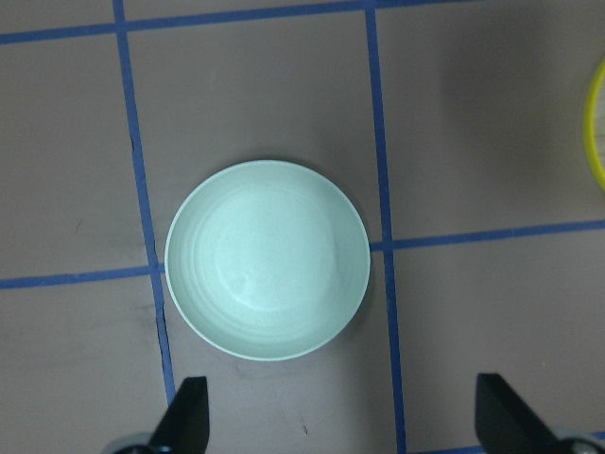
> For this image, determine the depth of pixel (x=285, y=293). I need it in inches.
18.0 in from the camera.
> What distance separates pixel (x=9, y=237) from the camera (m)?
0.449 m, roughly.
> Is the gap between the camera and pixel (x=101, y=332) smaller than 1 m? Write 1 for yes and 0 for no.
1
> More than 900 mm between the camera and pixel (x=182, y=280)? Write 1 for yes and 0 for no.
0
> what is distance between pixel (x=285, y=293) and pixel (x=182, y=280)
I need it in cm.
Best guess: 10.5 cm.
